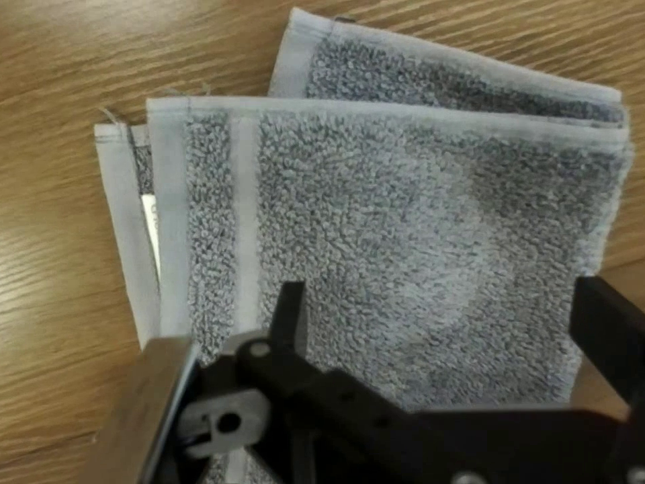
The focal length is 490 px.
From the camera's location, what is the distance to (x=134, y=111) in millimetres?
202

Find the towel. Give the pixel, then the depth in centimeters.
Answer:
(412, 249), 20.4 centimeters

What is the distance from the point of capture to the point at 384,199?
0.196 metres

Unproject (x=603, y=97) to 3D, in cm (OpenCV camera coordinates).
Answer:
(10.5, -5.4, 17.7)

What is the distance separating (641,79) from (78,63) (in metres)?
0.218

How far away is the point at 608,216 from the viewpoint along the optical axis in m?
0.194

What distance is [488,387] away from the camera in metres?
0.227

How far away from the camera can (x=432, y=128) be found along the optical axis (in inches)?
7.26

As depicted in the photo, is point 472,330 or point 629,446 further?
point 472,330

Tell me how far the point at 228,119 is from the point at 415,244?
3.50 inches

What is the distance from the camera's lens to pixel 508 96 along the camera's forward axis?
18.2 centimetres

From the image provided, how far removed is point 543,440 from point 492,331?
0.439 feet

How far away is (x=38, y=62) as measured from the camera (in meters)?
0.198

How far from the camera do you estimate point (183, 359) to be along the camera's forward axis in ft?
0.370

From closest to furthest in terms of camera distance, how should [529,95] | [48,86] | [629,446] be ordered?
1. [629,446]
2. [529,95]
3. [48,86]

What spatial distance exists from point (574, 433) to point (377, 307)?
0.127 m

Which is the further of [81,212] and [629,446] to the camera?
[81,212]

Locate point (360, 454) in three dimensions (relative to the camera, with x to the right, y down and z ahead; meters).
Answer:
(0.006, 0.036, 0.082)

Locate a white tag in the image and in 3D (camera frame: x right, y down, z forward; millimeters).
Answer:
(150, 218), at (-72, -10, 214)
